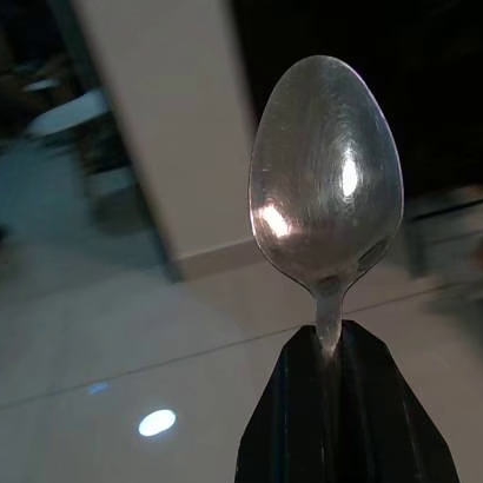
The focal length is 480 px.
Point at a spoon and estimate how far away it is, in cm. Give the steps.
Location: (325, 183)
Edges: (250, 210), (402, 210)
Size in pixels = 402 − 250 = 152 px
Real size ≈ 3.9 cm
Distance = focal length × real size ÷ size in pixels = 480 × 3.9 ÷ 152 = 12.3 cm
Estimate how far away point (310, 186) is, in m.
0.115
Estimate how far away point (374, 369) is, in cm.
8.2
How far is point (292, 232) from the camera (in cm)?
11.5
